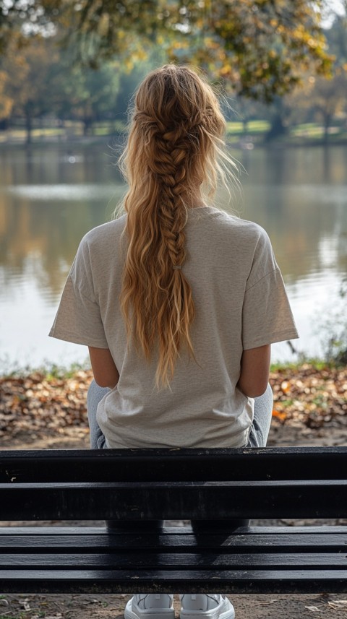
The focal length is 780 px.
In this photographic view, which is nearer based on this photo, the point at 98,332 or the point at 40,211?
the point at 98,332

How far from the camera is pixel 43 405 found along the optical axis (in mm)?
6645

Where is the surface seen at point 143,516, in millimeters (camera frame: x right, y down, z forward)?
(-78, 540, 2029)

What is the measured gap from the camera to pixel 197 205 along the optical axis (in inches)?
84.2

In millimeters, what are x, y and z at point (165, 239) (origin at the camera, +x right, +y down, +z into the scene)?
(-22, -187, 2078)

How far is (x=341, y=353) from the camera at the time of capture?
884 cm

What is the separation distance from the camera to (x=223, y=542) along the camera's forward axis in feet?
7.11

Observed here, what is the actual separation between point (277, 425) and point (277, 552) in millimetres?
3617

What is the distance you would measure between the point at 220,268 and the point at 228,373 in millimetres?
320

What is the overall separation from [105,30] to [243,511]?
400 inches

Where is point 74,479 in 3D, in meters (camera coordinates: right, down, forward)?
(-0.26, 0.44, 2.04)

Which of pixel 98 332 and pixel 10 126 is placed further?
pixel 10 126

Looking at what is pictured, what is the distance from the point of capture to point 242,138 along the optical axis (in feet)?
217

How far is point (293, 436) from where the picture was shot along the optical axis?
17.7ft

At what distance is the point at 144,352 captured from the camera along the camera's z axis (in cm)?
213

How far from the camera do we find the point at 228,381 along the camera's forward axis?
219 cm

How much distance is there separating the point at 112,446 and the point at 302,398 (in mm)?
4677

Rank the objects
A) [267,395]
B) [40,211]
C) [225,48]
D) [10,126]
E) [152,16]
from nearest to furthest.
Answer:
[267,395], [225,48], [152,16], [40,211], [10,126]

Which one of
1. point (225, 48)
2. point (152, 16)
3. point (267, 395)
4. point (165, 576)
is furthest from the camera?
point (152, 16)

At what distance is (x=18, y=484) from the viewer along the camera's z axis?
6.73ft

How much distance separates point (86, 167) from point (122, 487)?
45.1 metres

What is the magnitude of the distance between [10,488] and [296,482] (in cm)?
74

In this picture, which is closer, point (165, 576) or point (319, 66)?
point (165, 576)
